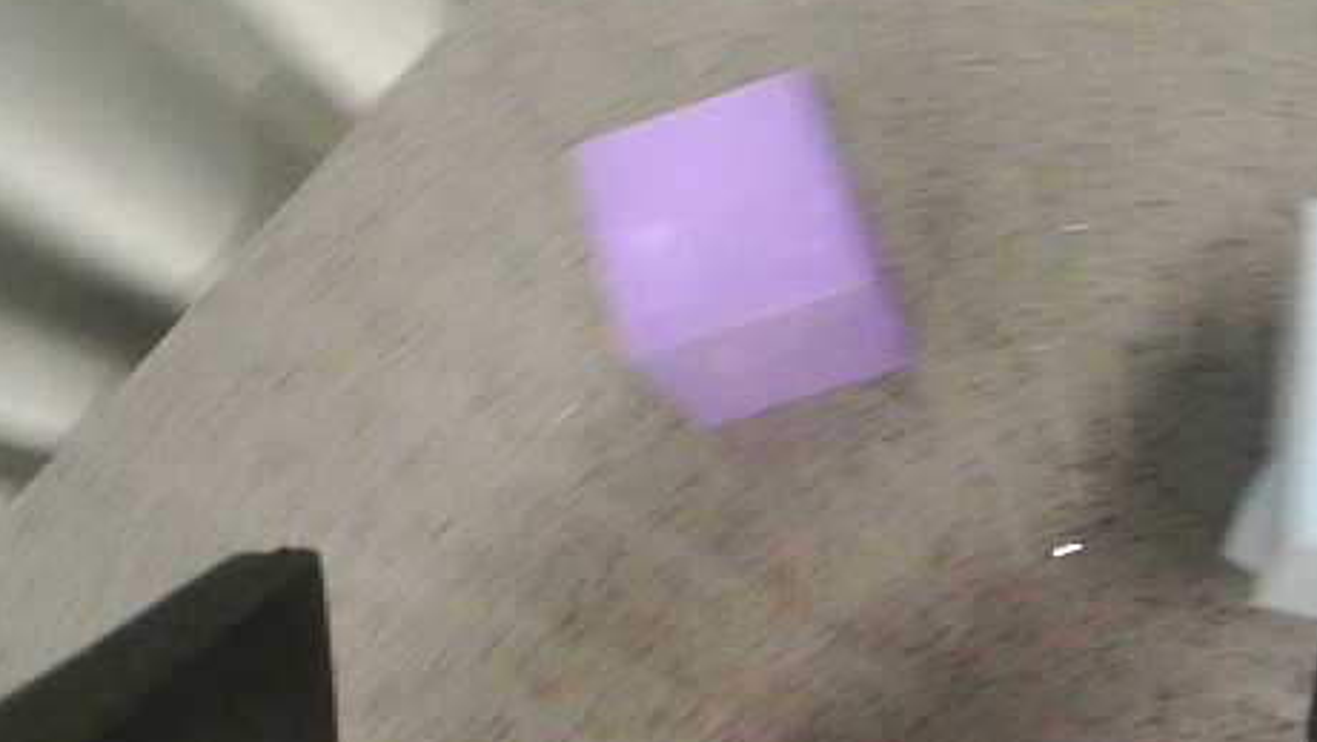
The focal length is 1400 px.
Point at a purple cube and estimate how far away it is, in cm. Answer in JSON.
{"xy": [745, 287], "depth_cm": 31.3}
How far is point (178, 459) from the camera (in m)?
0.397
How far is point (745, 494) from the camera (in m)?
0.358
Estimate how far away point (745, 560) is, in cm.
35.2
